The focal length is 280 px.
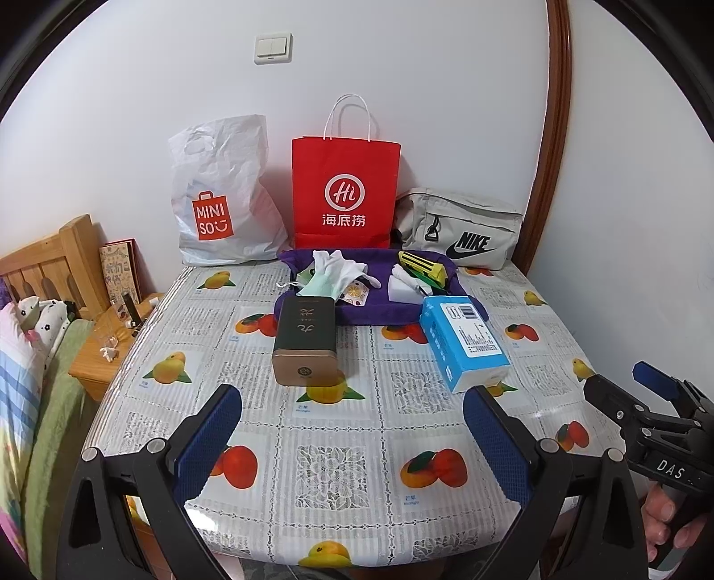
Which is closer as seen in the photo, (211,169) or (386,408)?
(386,408)

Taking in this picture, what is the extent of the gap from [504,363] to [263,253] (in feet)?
1.681

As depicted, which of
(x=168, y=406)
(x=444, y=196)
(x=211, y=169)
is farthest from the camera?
(x=444, y=196)

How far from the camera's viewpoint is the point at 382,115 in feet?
1.799

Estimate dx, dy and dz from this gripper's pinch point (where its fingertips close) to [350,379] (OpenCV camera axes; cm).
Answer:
(-0.2, 6.1, 24.2)

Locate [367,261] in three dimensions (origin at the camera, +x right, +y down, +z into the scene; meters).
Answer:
(0.035, -0.110, 0.612)

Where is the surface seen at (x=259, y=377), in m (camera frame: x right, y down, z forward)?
(-0.131, 0.094, 0.360)

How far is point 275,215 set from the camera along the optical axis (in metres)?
0.563

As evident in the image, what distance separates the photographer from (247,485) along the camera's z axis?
23.9 centimetres

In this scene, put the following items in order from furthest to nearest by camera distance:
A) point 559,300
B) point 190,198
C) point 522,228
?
point 522,228 → point 559,300 → point 190,198

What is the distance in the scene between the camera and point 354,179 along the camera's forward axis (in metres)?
0.534

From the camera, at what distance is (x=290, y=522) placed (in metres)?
0.214

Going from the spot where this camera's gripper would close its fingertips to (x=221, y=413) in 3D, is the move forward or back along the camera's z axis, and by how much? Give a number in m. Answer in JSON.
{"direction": "back", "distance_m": 0.041}

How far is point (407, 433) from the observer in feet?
1.019

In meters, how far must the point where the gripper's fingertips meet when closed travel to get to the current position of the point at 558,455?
0.097

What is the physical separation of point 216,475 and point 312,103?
2.415ft

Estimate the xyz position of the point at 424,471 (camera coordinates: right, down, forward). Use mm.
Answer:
(84, 187, 271)

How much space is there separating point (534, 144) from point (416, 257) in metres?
0.592

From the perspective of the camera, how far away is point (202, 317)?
441 millimetres

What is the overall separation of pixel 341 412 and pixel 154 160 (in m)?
0.782

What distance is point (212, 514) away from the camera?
0.664 feet

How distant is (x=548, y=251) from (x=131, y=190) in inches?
51.03

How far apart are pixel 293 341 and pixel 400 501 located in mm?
229

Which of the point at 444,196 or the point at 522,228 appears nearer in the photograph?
the point at 444,196

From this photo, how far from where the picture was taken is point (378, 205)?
1.877 ft

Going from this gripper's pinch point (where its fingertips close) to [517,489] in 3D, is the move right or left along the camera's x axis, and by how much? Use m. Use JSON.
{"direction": "right", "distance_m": 0.051}

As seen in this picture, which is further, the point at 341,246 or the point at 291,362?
the point at 341,246
